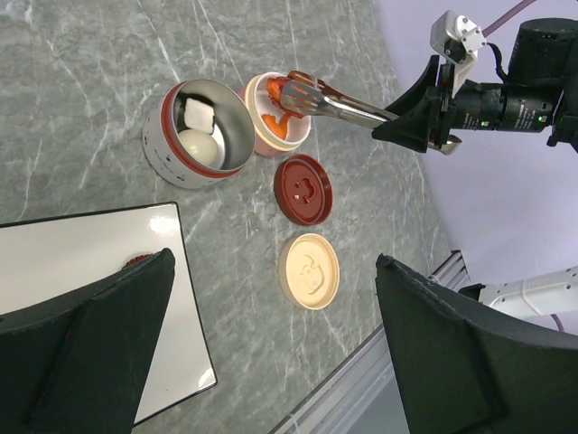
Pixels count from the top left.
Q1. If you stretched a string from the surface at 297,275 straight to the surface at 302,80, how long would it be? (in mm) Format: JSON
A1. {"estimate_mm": 283}

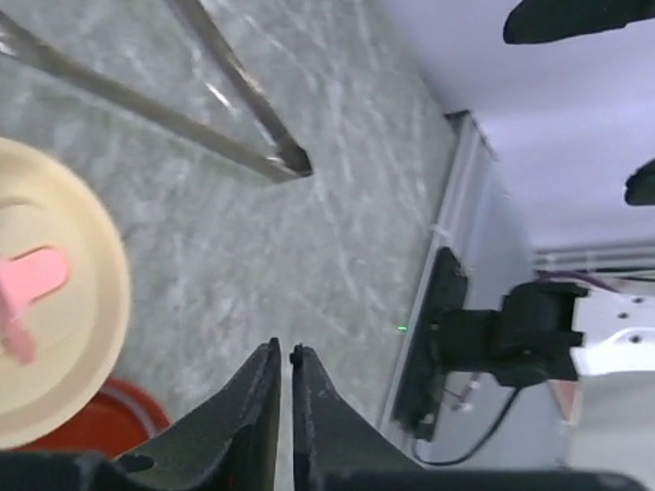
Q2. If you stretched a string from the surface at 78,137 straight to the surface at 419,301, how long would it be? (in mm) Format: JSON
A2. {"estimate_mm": 374}

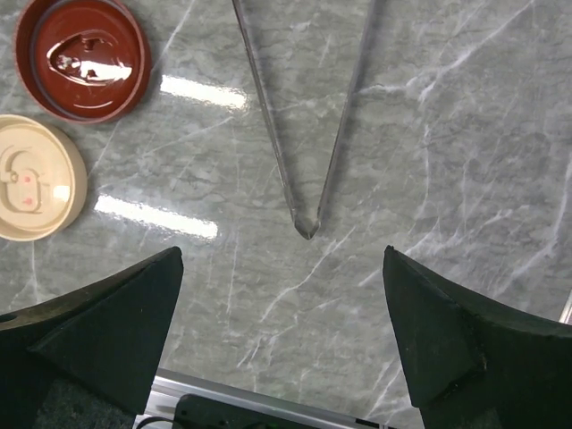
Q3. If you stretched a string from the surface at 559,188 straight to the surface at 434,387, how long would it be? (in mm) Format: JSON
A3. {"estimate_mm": 304}

